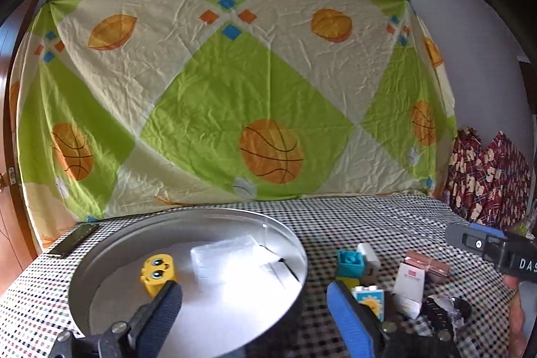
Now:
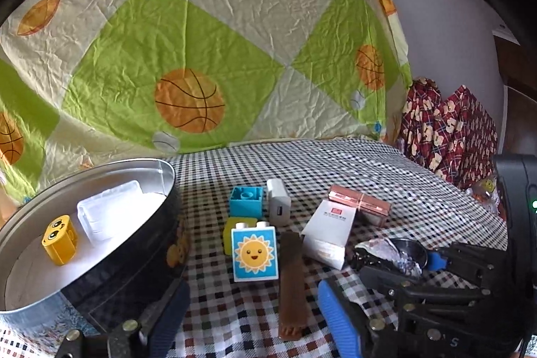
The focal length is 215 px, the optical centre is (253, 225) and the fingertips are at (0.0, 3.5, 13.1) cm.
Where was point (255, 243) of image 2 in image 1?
[370, 301]
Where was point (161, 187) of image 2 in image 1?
[264, 241]
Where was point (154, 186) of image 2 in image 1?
[255, 238]
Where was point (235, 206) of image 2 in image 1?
[343, 268]
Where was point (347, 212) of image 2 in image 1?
[419, 274]
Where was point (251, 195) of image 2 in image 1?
[353, 259]
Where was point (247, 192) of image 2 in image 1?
[350, 256]
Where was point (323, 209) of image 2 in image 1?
[403, 272]
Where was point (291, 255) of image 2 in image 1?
[388, 310]
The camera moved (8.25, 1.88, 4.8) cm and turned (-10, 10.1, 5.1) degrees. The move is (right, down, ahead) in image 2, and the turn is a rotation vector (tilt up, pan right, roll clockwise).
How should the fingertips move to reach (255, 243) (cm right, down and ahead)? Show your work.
Same point in image 1: (370, 301)
Lens distortion: too large to triangulate
Depth ≈ 15.3 cm
Right of the camera = (x - centre x) · depth / focal length = (255 - 253) · 15.3 / 215 = 0.1 cm
Down from the camera = (y - centre y) · depth / focal length = (243 - 225) · 15.3 / 215 = 1.3 cm
Offset = (right, down, depth) - fingertips = (0.1, 1.3, 15.3) - (0.0, 3.5, 13.1) = (0.1, -2.2, 2.2) cm
Between the fingers? no
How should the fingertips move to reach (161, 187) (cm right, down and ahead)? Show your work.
Same point in image 1: (264, 241)
Lens distortion: too large to triangulate
Depth ≈ 27.1 cm
Right of the camera ≈ -12.4 cm
Down from the camera ≈ -5.1 cm
Offset = (right, down, depth) - fingertips = (-12.4, -5.1, 27.1) - (0.0, 3.5, 13.1) = (-12.4, -8.6, 14.0) cm
Between the fingers? no
